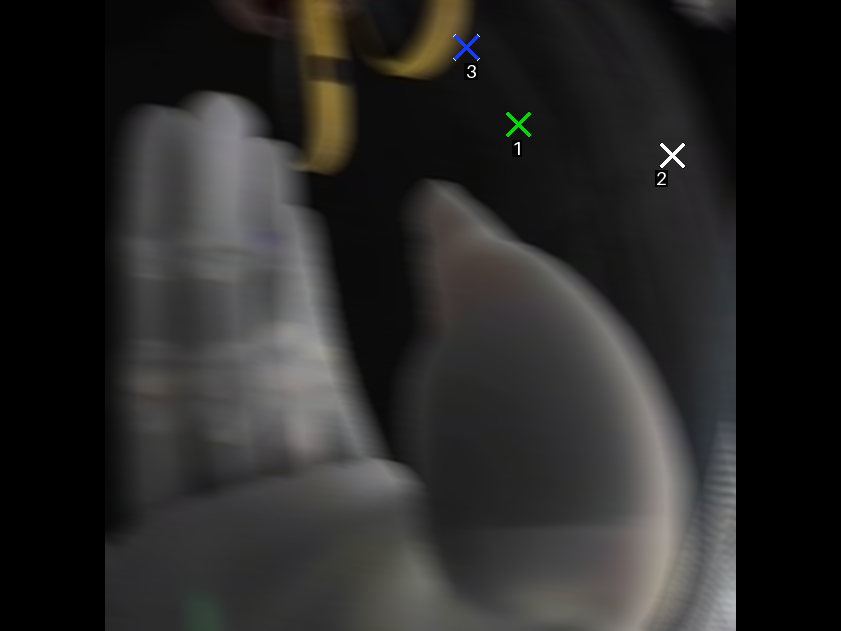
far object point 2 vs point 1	point 2
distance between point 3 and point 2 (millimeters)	1158
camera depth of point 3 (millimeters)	684
